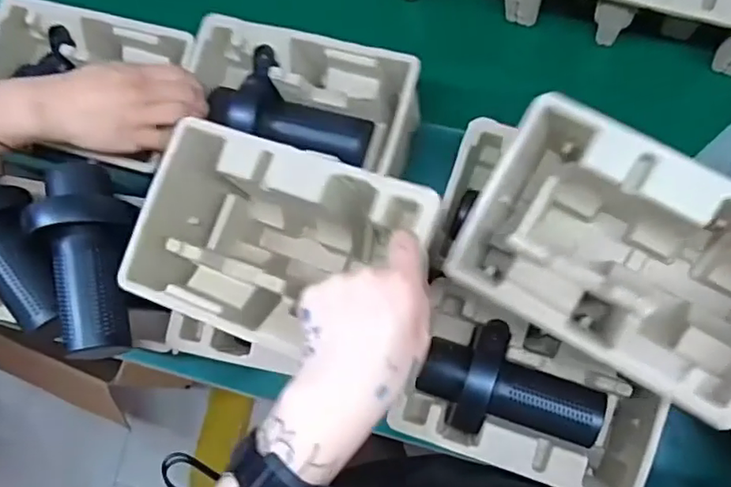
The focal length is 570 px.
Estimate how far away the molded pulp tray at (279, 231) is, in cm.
46.7
